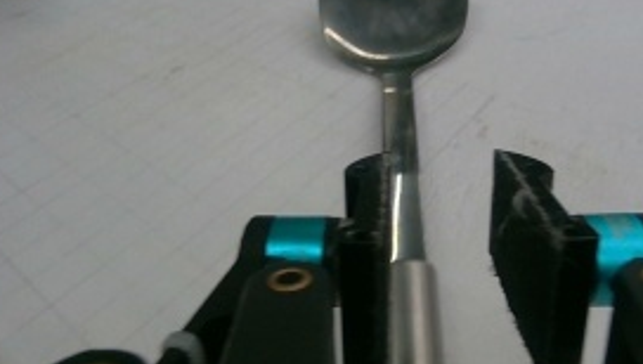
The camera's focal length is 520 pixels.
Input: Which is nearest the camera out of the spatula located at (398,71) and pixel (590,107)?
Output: pixel (590,107)
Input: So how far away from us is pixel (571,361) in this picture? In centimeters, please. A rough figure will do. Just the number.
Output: 7
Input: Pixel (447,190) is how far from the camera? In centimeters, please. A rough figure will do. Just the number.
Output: 23
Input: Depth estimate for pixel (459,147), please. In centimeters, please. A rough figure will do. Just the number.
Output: 24
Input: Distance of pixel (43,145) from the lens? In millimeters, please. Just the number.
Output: 300
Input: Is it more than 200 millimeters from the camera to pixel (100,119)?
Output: yes
